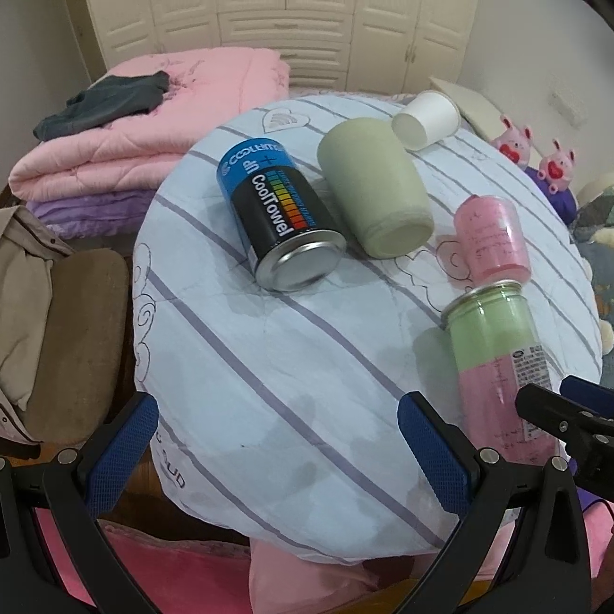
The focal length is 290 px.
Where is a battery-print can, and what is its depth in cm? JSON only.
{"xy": [294, 243], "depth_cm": 16.2}
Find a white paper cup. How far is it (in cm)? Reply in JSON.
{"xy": [430, 118], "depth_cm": 25.3}
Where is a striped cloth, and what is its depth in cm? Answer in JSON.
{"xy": [278, 442], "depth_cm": 16.3}
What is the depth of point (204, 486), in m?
0.162
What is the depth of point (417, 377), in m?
0.178
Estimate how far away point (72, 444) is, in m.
0.409
